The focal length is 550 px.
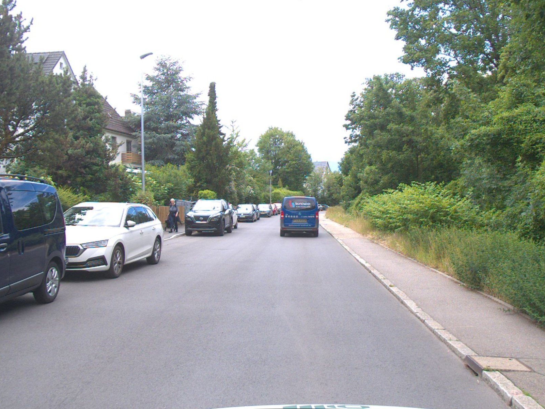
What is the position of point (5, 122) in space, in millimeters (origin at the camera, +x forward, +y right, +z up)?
(14360, -6803, 2007)

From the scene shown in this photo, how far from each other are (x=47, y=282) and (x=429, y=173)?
115 ft

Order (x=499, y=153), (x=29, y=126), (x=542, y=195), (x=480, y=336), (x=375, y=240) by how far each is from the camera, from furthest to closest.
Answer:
(x=375, y=240) > (x=499, y=153) > (x=29, y=126) > (x=542, y=195) > (x=480, y=336)

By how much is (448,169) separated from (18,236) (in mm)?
35256

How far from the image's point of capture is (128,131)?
204 feet

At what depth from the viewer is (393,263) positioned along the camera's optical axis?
13.7m

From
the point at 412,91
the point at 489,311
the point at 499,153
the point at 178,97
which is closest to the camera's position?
the point at 489,311

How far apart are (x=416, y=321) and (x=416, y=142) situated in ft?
93.9

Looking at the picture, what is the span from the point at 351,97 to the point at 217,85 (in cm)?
1756

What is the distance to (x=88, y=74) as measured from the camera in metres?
26.2

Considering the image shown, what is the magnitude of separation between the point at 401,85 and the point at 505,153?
2208cm

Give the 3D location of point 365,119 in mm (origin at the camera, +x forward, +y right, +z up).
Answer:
(38054, 6462, 5625)

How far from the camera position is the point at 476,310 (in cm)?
770

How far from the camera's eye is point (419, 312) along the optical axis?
7951mm

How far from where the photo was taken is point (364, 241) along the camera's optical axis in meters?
22.0

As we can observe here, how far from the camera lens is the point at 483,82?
29519mm

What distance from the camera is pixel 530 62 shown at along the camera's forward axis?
11764mm

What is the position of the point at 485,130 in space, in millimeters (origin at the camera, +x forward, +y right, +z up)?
(16400, 6465, 2132)

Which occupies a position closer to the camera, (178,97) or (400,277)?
(400,277)

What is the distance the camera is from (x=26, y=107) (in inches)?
599

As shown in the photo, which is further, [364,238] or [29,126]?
[364,238]

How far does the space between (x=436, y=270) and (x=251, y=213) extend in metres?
34.1

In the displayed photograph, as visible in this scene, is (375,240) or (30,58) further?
(375,240)
